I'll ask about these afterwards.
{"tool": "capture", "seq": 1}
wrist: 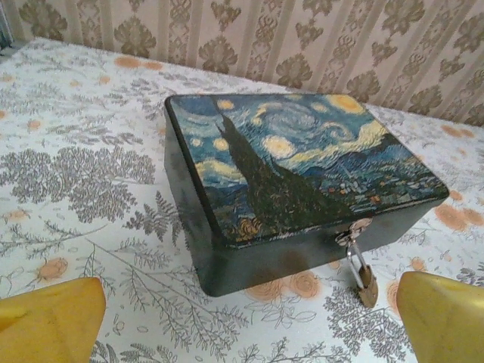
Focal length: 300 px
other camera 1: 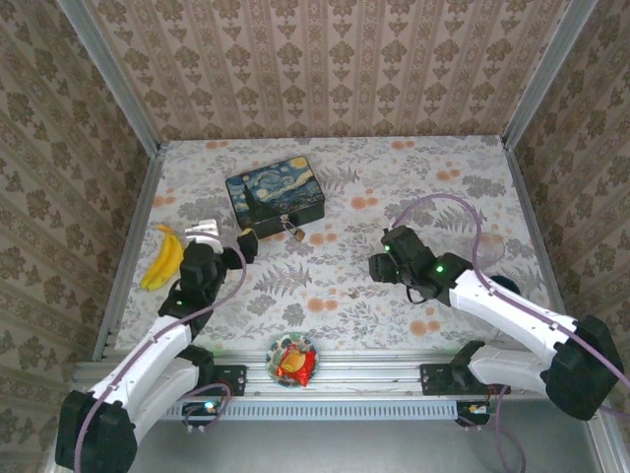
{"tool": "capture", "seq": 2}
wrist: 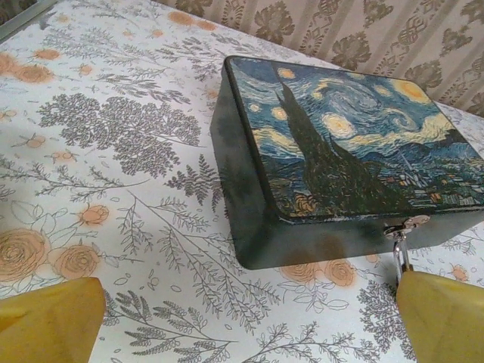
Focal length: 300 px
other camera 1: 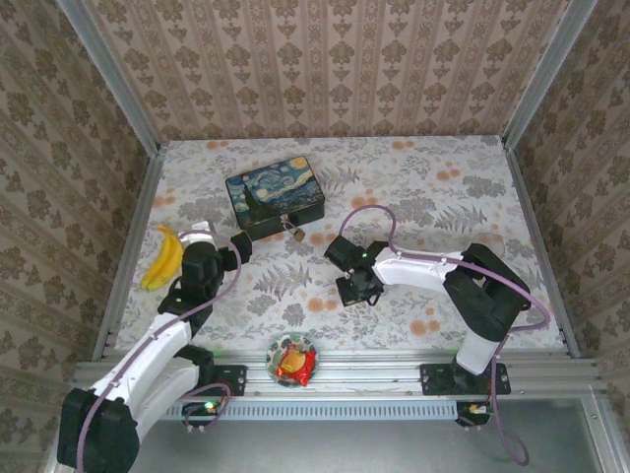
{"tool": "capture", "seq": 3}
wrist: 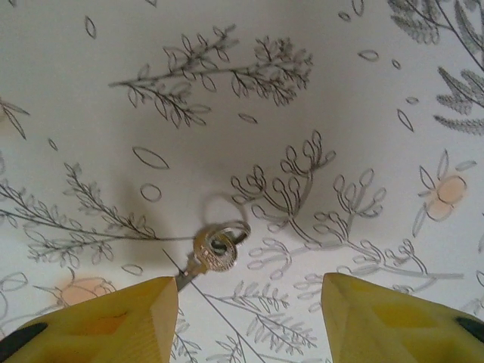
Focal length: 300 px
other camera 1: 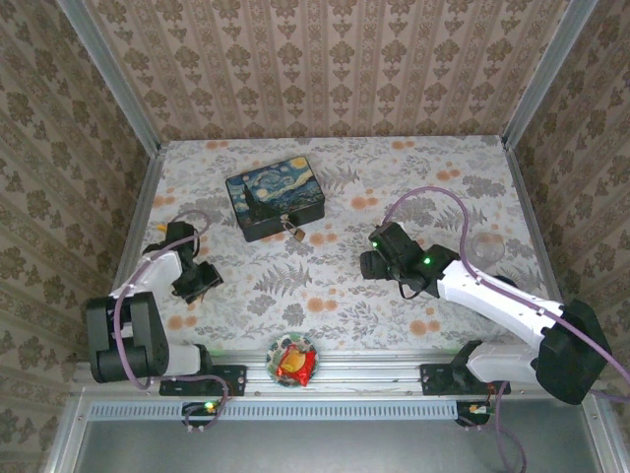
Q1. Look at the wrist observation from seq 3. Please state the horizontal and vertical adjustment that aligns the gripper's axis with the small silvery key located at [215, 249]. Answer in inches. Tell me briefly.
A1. Just 0.5 inches to the left and 0.3 inches up.

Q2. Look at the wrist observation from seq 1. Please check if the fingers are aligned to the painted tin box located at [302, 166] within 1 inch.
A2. No.

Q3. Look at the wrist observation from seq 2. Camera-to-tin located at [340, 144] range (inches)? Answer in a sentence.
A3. I'd estimate 9.4 inches.

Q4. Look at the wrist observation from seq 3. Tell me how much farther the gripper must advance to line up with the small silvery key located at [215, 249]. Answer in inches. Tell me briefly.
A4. Estimated 0.5 inches.

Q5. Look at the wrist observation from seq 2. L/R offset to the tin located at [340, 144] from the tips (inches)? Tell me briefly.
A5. About 3.0 inches to the right.

